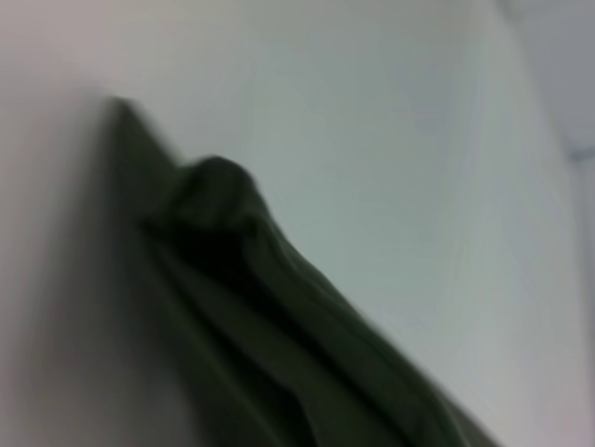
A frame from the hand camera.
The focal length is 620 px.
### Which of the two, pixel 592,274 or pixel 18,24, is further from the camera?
pixel 592,274

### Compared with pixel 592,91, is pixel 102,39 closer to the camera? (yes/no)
yes

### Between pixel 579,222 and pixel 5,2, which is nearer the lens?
pixel 5,2

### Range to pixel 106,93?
266 mm

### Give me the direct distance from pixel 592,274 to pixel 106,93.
941 mm

